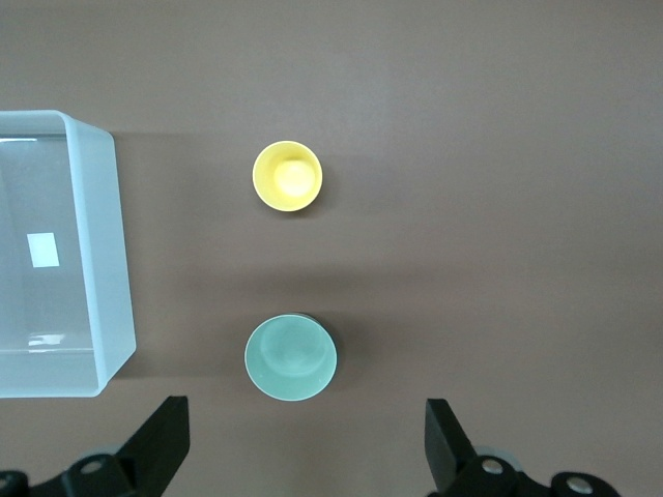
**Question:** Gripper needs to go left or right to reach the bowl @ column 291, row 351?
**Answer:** My answer: left.

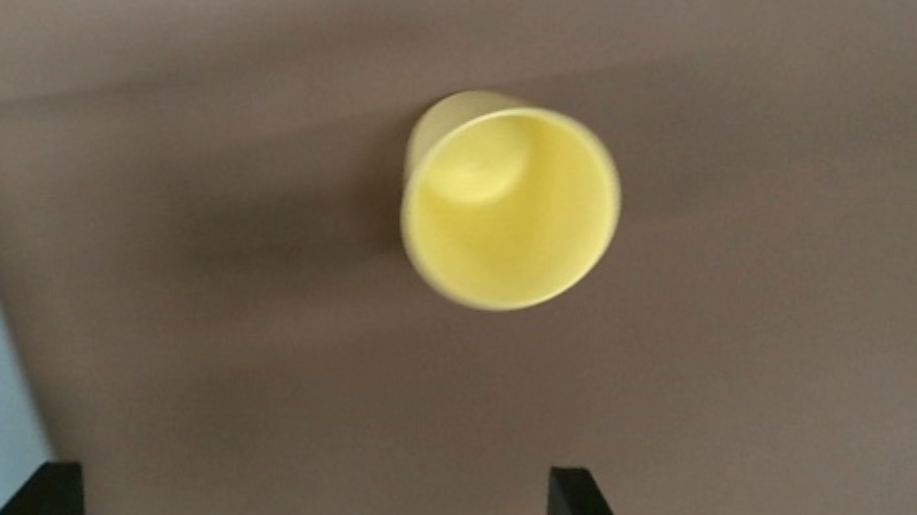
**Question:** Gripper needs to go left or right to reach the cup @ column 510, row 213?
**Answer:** My answer: right.

